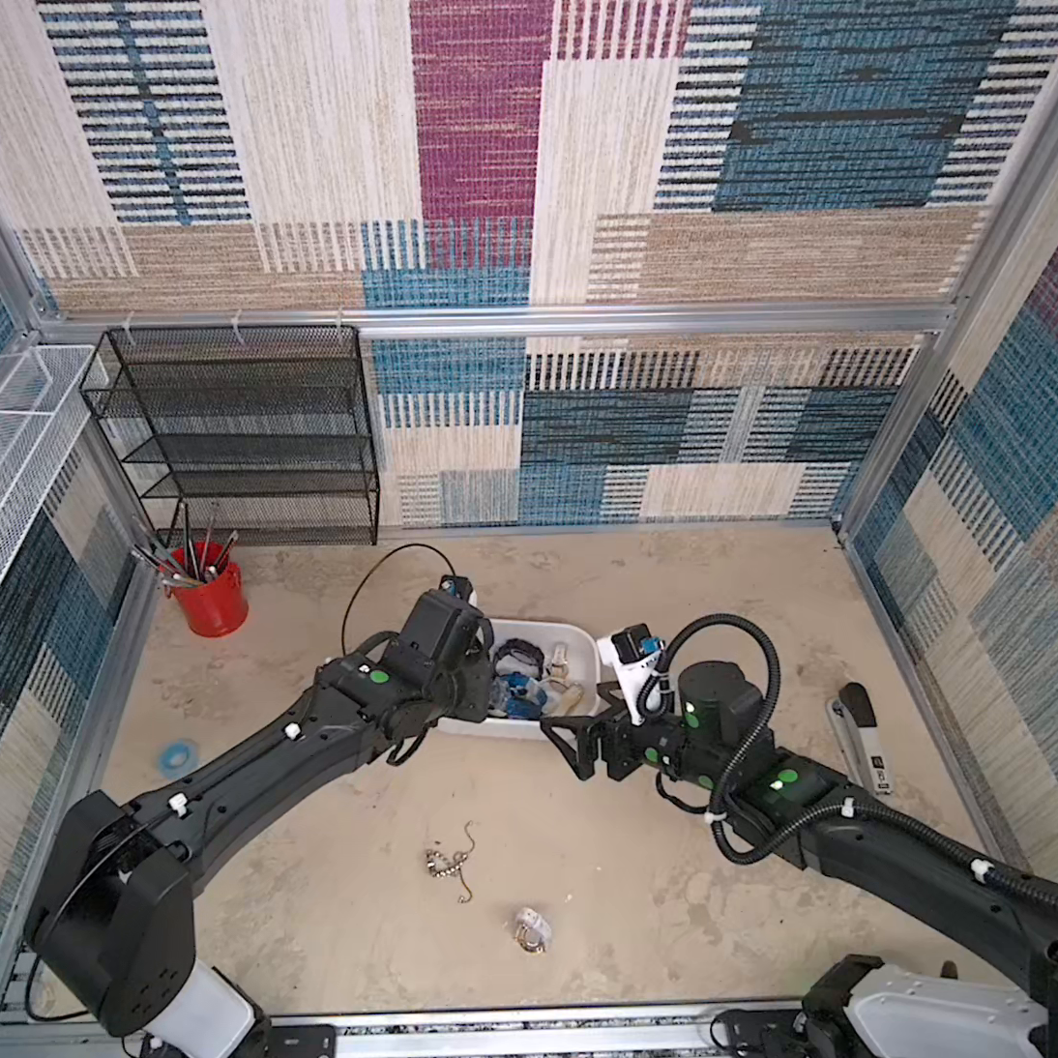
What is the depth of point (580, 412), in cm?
110.2
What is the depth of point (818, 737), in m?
0.985
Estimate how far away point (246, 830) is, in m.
0.494
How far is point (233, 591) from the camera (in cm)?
107.6
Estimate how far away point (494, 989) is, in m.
0.803
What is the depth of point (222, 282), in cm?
92.4
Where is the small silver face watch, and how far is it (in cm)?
(533, 935), 78.8 cm
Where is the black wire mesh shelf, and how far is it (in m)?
(243, 429), 1.109 m
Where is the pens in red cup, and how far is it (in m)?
(193, 571), 1.066 m
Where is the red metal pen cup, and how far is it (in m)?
(216, 605), 1.066 m
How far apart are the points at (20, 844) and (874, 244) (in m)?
1.300
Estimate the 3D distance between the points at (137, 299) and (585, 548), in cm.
73.9
